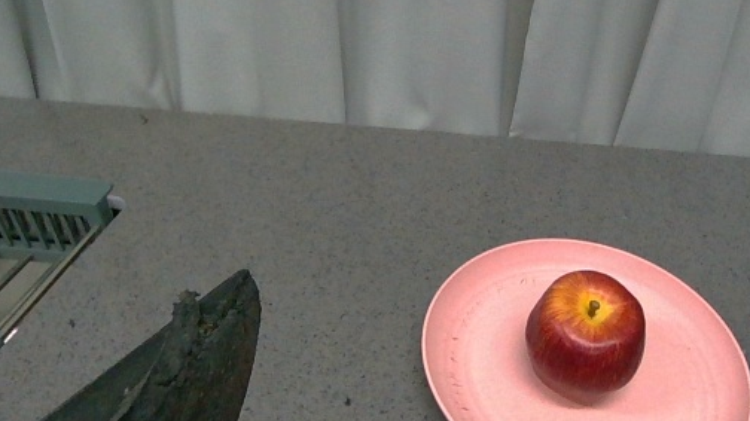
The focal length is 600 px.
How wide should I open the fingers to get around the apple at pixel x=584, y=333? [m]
0.074 m
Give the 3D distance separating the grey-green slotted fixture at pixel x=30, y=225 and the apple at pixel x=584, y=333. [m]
0.567 m
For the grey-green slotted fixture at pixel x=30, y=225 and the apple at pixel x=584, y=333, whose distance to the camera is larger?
The grey-green slotted fixture
